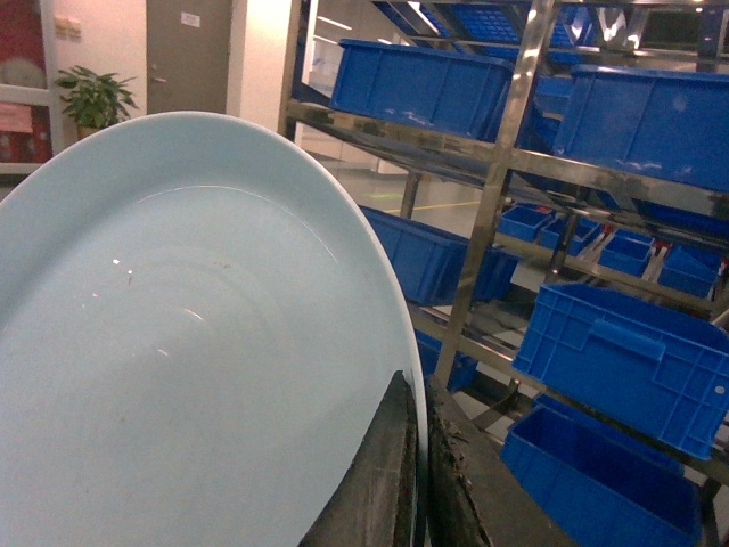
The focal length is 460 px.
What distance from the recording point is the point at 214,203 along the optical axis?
0.139m

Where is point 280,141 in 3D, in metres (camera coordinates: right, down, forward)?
(-0.022, -0.035, 0.113)

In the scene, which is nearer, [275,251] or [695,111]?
[275,251]

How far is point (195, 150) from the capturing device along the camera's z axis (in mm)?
133

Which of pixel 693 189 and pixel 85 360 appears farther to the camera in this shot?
pixel 693 189

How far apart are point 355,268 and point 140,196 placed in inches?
3.28

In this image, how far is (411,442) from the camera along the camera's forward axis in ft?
0.254

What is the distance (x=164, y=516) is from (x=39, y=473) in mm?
42

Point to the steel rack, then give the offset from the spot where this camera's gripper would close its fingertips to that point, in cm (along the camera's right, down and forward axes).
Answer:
[490,229], offset (24.3, -13.8, 86.4)

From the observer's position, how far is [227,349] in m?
0.128

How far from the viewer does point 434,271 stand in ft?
3.786

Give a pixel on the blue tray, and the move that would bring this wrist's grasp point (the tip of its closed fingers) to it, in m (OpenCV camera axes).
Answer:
[442, 360], offset (0.162, 0.161, 0.993)

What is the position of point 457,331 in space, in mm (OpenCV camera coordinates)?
(199, 109, 1056)

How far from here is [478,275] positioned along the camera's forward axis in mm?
1008

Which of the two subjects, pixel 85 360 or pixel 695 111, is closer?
pixel 85 360

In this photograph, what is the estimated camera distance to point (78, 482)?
0.126 metres

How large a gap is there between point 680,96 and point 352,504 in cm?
97.7

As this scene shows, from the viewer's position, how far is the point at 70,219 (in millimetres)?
148

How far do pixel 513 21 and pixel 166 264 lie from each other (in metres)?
1.448
